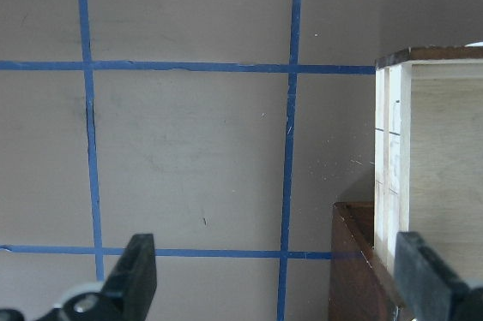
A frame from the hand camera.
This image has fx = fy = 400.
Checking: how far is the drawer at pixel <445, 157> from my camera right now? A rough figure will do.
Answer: 15 inches.
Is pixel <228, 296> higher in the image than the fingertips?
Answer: No.
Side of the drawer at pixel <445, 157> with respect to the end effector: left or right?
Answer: Right.
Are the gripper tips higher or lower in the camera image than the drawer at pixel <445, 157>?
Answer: Lower.
